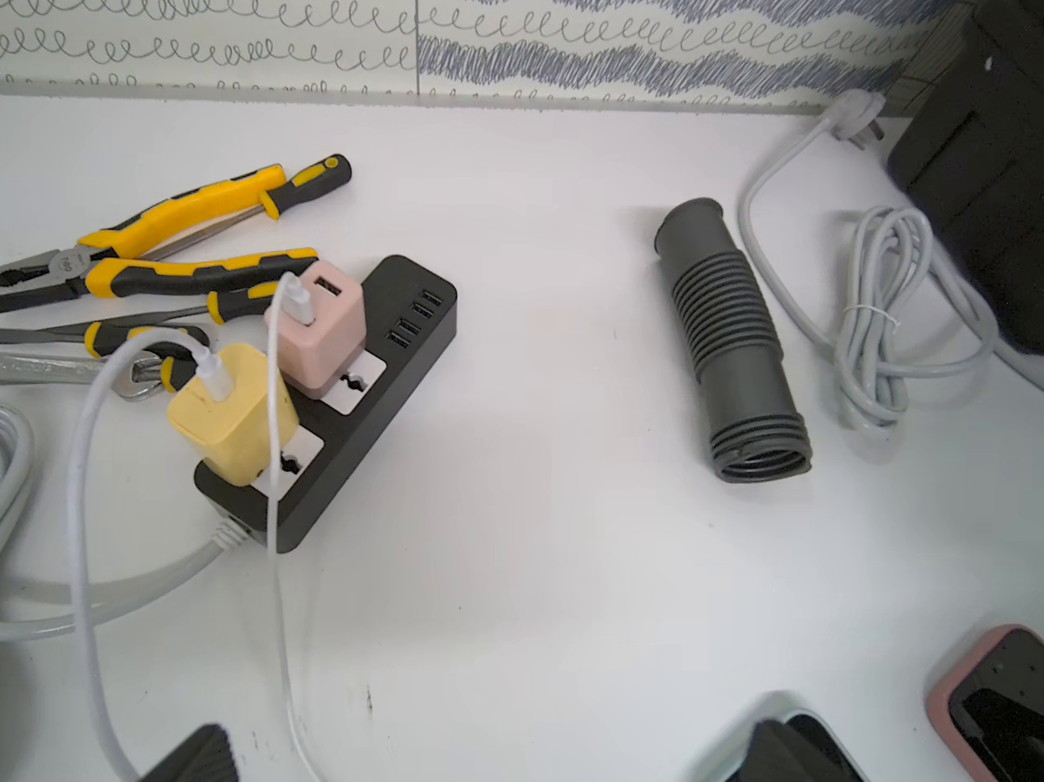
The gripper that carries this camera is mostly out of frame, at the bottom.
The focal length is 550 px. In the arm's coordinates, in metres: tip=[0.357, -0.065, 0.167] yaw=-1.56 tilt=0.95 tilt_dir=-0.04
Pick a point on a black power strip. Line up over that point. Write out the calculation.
Black power strip: pixel (412, 300)
Going straight down, the gripper lands at: (463, 751)
Offset right in the picture ≈ -0.034 m
Offset up in the picture ≈ 0.204 m
Picture right, in the arm's axes = (cos(yaw), sin(yaw)) = (cos(-1.56), sin(-1.56)) = (0.011, -1.000)
Picture up, in the arm's axes = (-sin(yaw), cos(yaw)) = (1.000, 0.011)
Move = offset right * picture right + offset up * picture up = -0.034 * (0.011, -1.000) + 0.204 * (1.000, 0.011) = (0.204, 0.036) m
Goal = tip + move = (0.357, -0.065) + (0.204, 0.036) = (0.561, -0.029) m
Length of the move = sqrt(0.204^2 + 0.036^2) = 0.207 m
Lined up before the move (within 0.02 m)? 0.207 >= 0.02, so no
